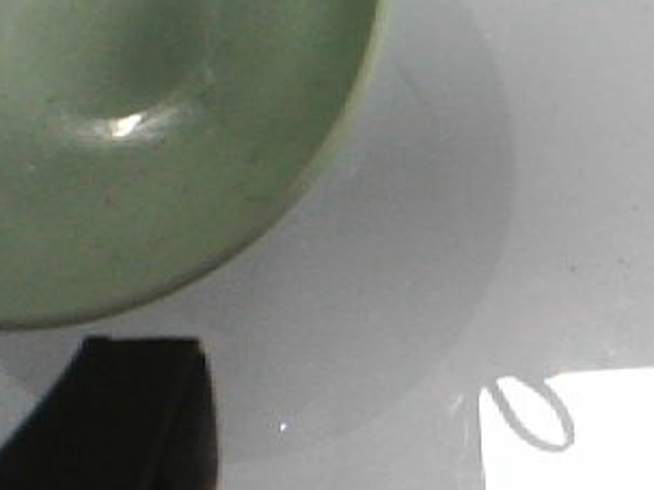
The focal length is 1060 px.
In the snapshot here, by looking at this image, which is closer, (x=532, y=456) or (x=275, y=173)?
(x=275, y=173)

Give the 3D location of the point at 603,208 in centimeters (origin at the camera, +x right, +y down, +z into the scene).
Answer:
(6.6, -0.8, 24.9)

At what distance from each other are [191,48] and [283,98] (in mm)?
31

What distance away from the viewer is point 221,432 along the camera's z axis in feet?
0.841

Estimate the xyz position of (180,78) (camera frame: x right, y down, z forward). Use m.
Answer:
(-0.034, -0.039, 0.251)

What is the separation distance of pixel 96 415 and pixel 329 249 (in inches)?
6.13

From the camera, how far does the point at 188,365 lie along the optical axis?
0.106 metres

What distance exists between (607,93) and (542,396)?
7.3 centimetres

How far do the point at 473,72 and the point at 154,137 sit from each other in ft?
0.252

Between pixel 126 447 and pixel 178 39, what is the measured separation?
168 millimetres

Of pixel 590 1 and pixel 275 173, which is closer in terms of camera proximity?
pixel 275 173

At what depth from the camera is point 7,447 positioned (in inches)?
3.80

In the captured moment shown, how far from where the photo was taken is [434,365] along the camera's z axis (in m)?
0.253

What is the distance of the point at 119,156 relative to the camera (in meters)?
0.253

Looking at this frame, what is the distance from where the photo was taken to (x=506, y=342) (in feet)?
0.826

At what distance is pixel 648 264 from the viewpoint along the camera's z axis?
249mm

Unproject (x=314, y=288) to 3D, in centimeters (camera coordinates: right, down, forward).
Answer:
(-0.3, 1.0, 25.4)

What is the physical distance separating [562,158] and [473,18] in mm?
40

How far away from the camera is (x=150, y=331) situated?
0.843ft

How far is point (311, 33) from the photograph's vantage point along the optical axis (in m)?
0.227
